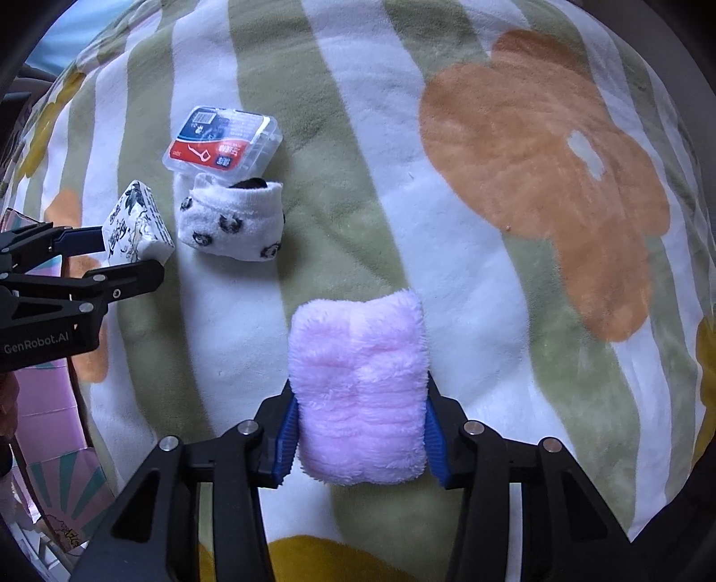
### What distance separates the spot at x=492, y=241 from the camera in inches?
5.6 inches

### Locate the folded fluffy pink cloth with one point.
x=358, y=389

